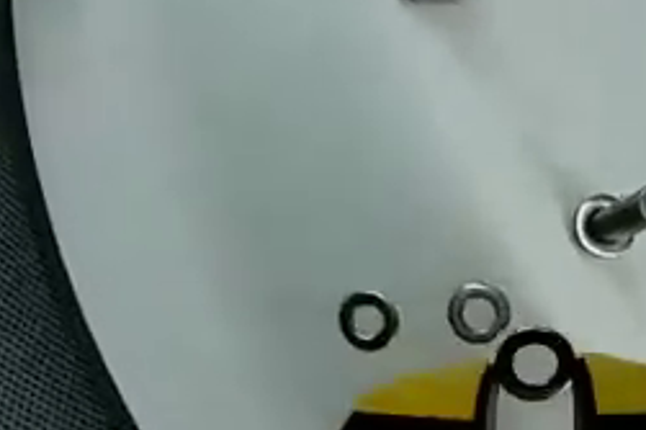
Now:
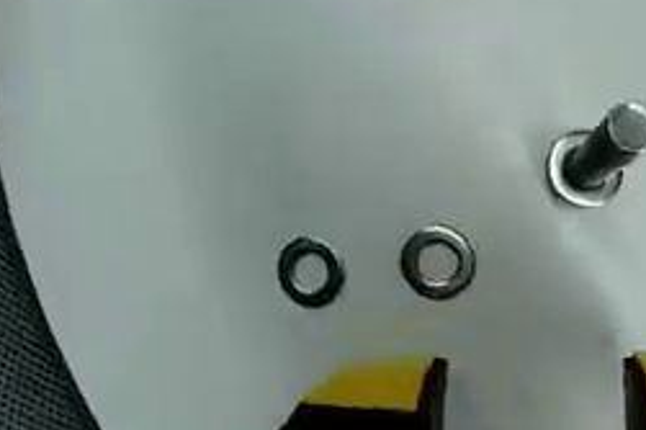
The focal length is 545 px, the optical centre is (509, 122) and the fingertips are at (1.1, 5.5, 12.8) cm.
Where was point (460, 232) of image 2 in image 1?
[498, 289]
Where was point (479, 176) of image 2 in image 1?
[515, 236]
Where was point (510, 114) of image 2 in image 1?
[543, 181]
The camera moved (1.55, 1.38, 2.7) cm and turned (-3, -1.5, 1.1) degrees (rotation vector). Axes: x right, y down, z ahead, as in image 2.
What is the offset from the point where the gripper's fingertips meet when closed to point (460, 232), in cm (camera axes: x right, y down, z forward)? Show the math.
In image 1: (498, 289)
Lens distortion: small
Corrected for the turn = (498, 289) rotated by (3, 1.5, -1.1) degrees = (515, 258)
Shift in x = 515 - 460 = 55 px
Pixels from centre = 515 - 509 = 6 px
Depth = (focal length × move right - pixels from centre × move ahead) / shift = (545 × 1.55 - 6 × 2.7) / 55 = (844.75 - 16.2) / 55 = 828.55 / 55 = 15.1 cm
Right of the camera = (x - centre x) × depth / focal length = (460 - 509) × 15.1 / 545 = -1.4 cm
Down from the camera = (y - centre y) × depth / focal length = (232 - 122) × 15.1 / 545 = 3.0 cm
Offset = (right, down, depth) - fingertips = (-1.4, 3.0, 15.1) - (1.1, 5.5, 12.8) = (-2.5, -2.5, 2.3) cm
Between the fingers? no
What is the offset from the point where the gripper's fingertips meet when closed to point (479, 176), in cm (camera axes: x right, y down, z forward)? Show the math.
In image 1: (515, 236)
Lens distortion: small
Corrected for the turn = (515, 236) rotated by (3, 1.5, -1.1) degrees = (531, 206)
Shift in x = 531 - 479 = 52 px
Pixels from centre = 531 - 509 = 22 px
Depth = (focal length × move right - pixels from centre × move ahead) / shift = (545 × 1.55 - 22 × 2.7) / 52 = (844.75 - 59.4) / 52 = 785.35 / 52 = 15.1 cm
Right of the camera = (x - centre x) × depth / focal length = (479 - 509) × 15.1 / 545 = -0.8 cm
Down from the camera = (y - centre y) × depth / focal length = (176 - 122) × 15.1 / 545 = 1.5 cm
Offset = (right, down, depth) - fingertips = (-0.8, 1.5, 15.1) - (1.1, 5.5, 12.8) = (-1.9, -4.0, 2.3) cm
Between the fingers? no
